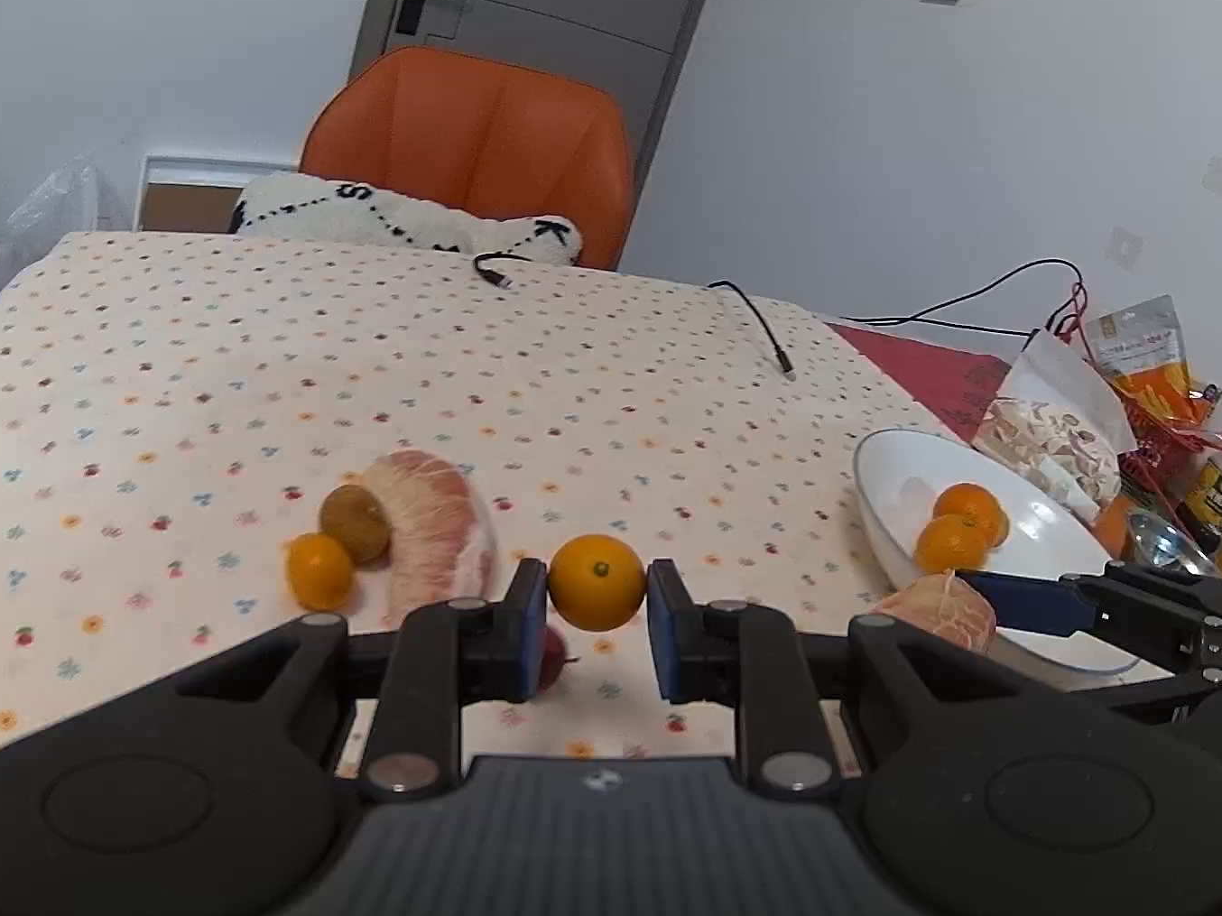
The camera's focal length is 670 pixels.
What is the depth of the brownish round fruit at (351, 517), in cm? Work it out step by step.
Physical size ≈ 2.8 cm
Endpoints: (328, 495), (386, 550)
Size in pixels = √((386 − 328)² + (550 − 495)²) = 80 px
Distance = focal length × physical size / size in pixels = 670 × 2.8 / 80 = 23.4 cm
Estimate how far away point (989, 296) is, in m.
0.972
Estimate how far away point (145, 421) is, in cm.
25.1
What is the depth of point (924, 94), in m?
1.059
